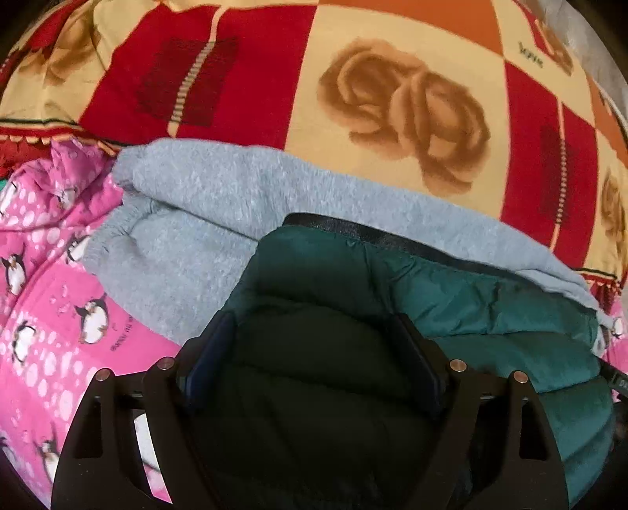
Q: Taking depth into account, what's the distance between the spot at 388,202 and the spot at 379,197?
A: The distance is about 1 centimeter.
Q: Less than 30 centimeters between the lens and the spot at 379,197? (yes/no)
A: Yes
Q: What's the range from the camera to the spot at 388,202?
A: About 21 centimeters.
